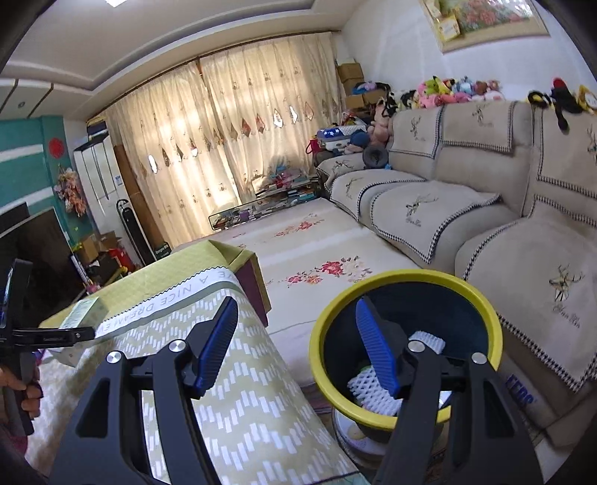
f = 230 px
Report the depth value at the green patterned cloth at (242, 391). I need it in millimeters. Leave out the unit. 165
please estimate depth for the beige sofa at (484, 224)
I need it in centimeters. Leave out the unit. 70.4
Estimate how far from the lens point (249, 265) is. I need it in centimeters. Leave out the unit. 56.0
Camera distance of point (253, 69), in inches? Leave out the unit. 84.0
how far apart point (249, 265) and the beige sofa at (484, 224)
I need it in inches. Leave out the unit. 35.8
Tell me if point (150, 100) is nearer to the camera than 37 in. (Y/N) N
